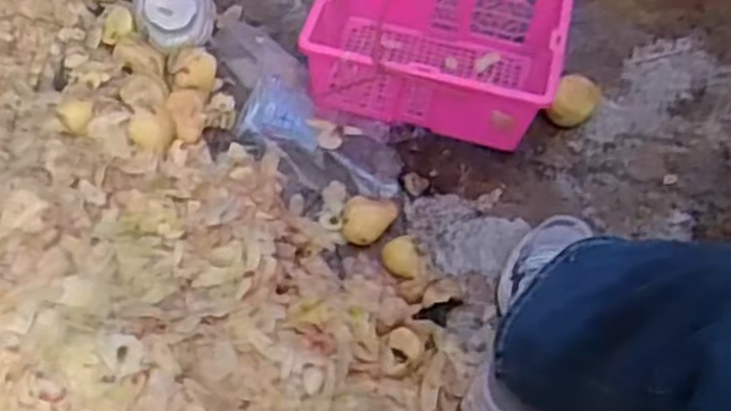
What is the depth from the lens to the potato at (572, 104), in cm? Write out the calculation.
Edge pixels: (586, 76), (560, 128)
Actual span across the line of sight ~ 6.6 cm
Apparent span = sqrt((586 - 560)**2 + (128 - 76)**2) = 58 px
Focal length ~ 870 px
Distance from the camera = focal length * actual span / apparent span = 870 * 6.6 / 58 = 99.0 cm
